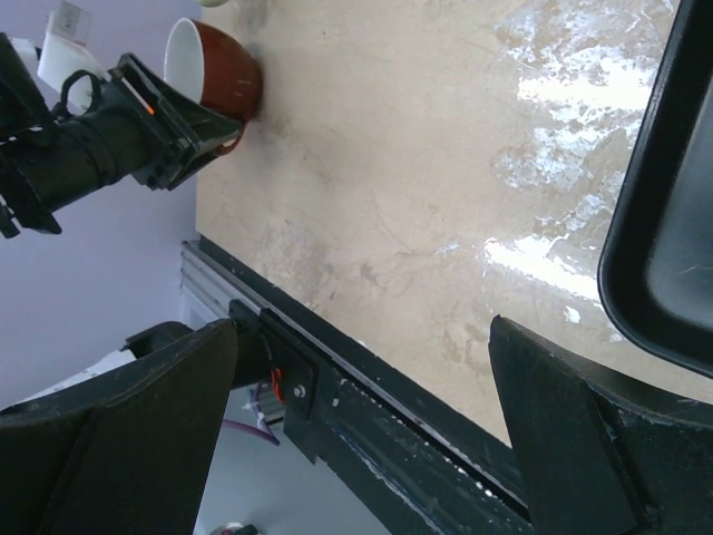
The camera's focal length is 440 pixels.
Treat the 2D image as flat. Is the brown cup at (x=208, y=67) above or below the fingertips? above
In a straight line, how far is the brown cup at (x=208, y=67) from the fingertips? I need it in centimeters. about 38.4 centimetres
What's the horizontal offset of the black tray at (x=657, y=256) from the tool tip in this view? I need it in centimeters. right: 15.2 centimetres
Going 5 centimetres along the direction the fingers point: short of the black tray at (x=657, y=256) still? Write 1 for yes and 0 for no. 1
